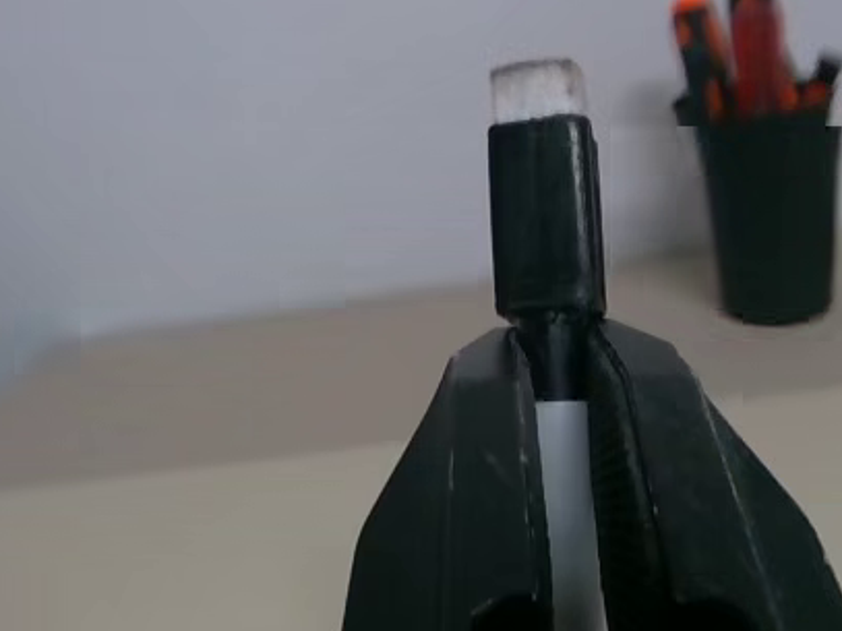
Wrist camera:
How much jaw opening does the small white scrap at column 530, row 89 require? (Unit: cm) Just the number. 1.3
